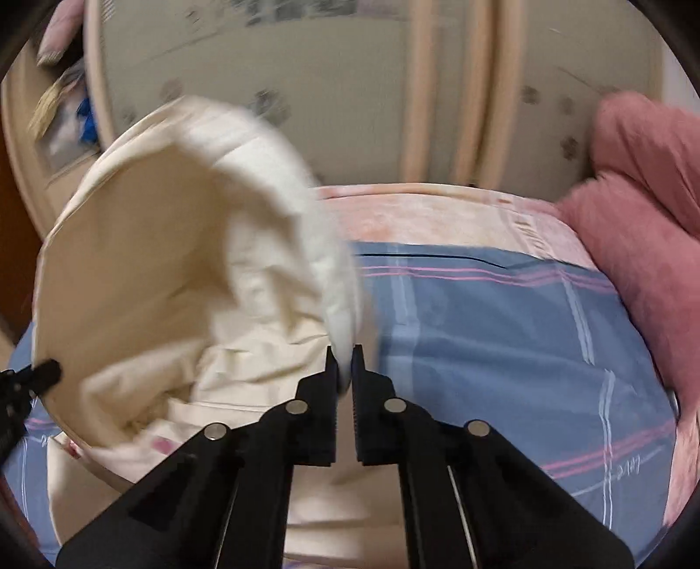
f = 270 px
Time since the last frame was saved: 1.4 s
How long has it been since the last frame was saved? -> It has been 1.4 s since the last frame was saved.
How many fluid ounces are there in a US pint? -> There are 16 US fluid ounces in a US pint.
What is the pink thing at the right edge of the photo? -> It looks like a soft, bunched-up pink blanket or cushion.
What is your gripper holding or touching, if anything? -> The edge of a cream fabric item
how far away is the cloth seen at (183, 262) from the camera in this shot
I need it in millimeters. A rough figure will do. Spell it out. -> one hundred eighty-five millimetres
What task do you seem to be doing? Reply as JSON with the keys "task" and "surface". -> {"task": "handling a cream fabric bag, perhaps to open or fold it", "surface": "bed"}
